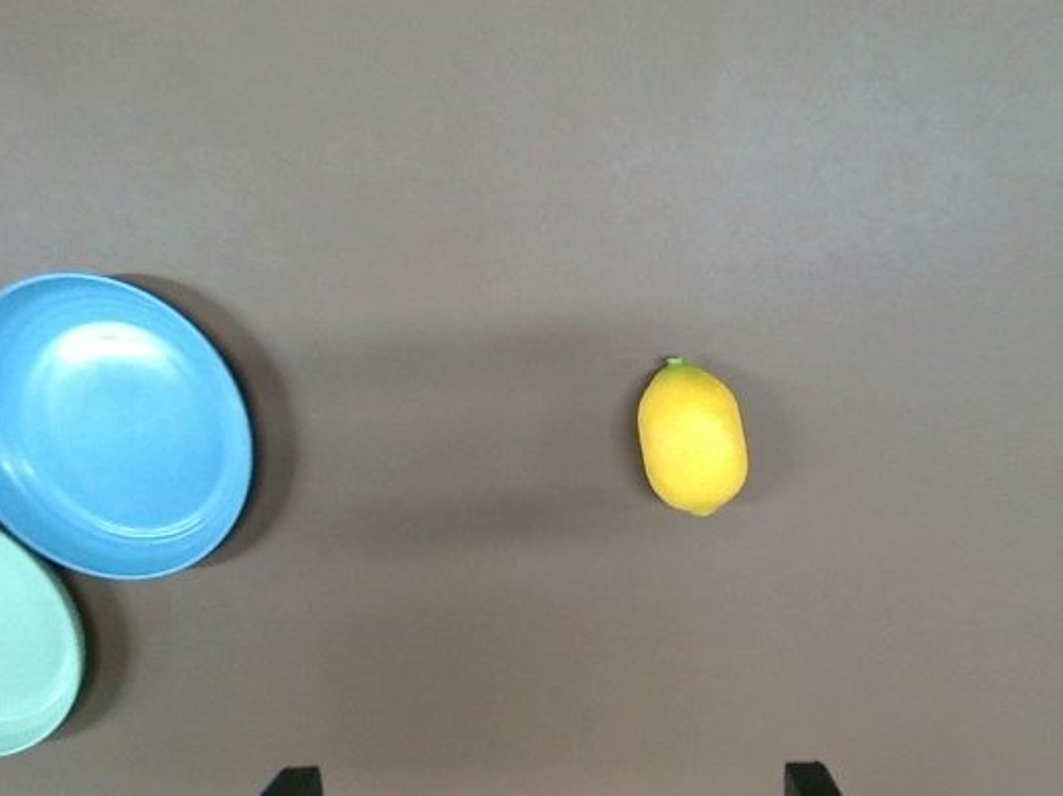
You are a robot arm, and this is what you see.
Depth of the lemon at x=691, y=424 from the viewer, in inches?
16.8 in, roughly.

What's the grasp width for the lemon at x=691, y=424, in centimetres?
I'd say 5.8 cm.

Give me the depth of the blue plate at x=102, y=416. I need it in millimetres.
Somewhere near 506 mm.

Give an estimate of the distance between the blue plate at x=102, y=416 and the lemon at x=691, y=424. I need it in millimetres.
About 383 mm, straight-line.

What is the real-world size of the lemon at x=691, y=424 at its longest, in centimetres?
It's about 9.2 cm long.

